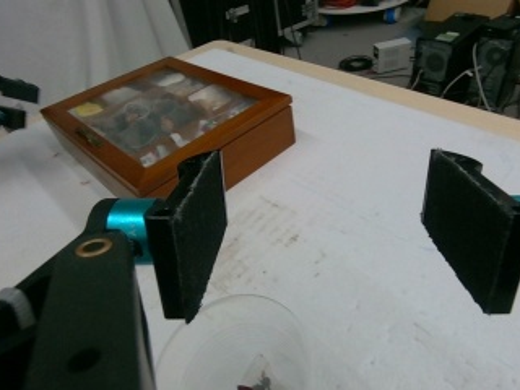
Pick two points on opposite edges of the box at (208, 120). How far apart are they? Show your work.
Actual span ~ 27.9 cm
Edge pixels: (61, 140), (291, 110)
Span in pixels = sqrt((291 - 61)**2 + (140 - 110)**2) = 232 px
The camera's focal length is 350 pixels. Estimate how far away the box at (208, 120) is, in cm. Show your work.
Depth = focal length * actual span / span in pixels = 350 * 27.9 / 232 = 42.1 cm
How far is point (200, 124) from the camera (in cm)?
39.0
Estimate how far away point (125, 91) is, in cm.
47.6
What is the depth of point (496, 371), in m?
0.227
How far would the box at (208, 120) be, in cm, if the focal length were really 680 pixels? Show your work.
Depth = focal length * actual span / span in pixels = 680 * 27.9 / 232 = 81.8 cm
